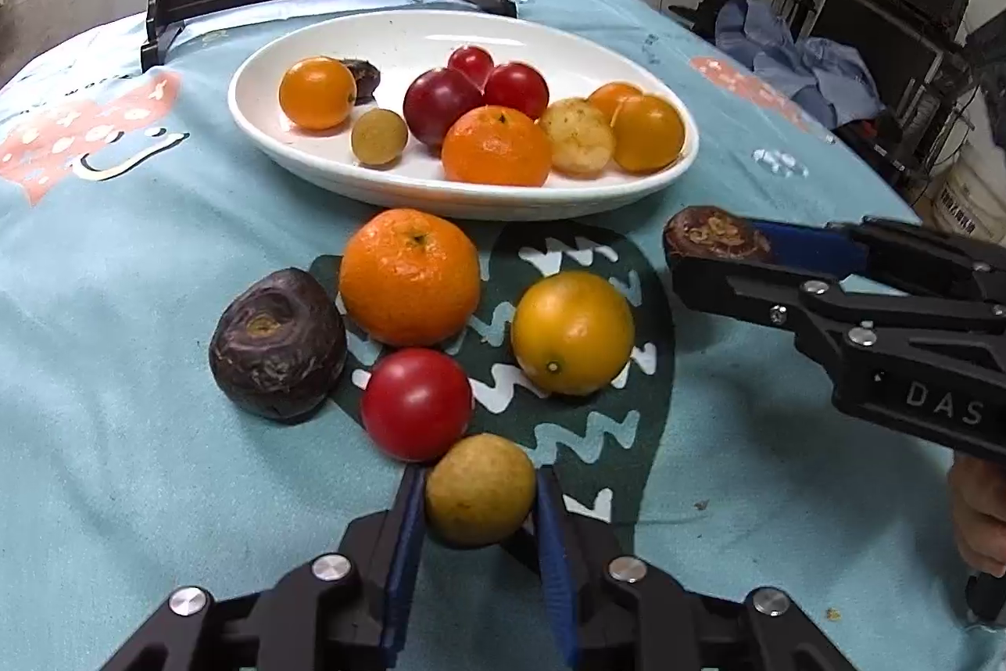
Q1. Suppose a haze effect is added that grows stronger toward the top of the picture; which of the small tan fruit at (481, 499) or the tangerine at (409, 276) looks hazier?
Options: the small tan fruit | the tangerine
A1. the tangerine

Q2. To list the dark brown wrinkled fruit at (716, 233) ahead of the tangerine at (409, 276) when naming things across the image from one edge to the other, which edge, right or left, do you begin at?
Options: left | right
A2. right

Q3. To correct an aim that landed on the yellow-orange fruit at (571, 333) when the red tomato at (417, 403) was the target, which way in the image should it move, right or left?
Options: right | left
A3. left

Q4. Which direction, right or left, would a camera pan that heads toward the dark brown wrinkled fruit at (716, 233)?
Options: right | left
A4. right

